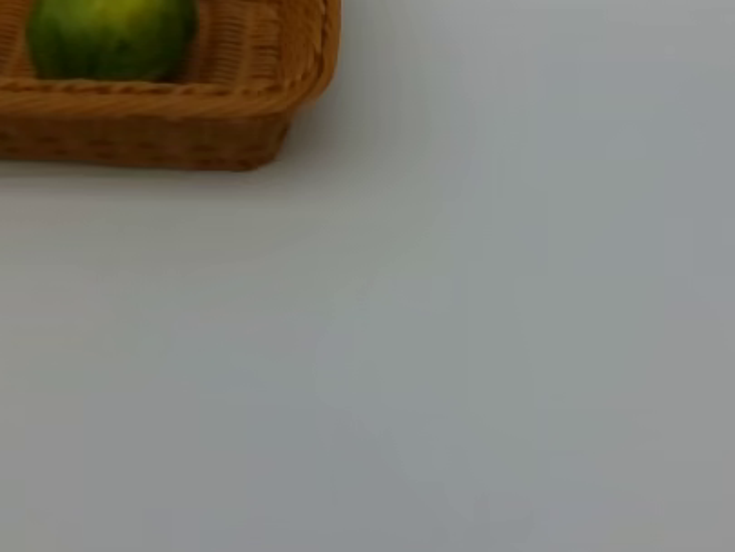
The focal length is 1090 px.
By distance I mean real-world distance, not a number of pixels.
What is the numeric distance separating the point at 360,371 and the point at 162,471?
92 mm

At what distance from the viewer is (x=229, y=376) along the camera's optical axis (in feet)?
1.497

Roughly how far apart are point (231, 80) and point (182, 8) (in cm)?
5.1

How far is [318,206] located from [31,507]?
193 millimetres

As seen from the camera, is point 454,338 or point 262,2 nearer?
point 454,338

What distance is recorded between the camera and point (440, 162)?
544mm

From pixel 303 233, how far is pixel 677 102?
213 millimetres

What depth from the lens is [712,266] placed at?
19.83 inches

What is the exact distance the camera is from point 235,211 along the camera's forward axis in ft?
1.701

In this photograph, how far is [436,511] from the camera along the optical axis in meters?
0.419

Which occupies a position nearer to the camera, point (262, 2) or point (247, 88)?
point (247, 88)

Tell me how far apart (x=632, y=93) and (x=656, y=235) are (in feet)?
0.331

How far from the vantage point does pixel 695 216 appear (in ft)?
1.715

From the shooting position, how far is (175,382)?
454 mm

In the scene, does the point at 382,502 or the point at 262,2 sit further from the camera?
the point at 262,2

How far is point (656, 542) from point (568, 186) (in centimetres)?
18.6

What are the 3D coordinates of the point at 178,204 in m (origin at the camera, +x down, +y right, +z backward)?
(-0.034, -0.091, -0.521)

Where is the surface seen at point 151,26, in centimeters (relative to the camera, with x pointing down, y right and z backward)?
(-12.0, -10.4, -52.1)

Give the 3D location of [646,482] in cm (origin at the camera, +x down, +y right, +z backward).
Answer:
(7.9, 10.7, -43.0)

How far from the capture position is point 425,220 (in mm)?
518

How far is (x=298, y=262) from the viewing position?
49.9 centimetres
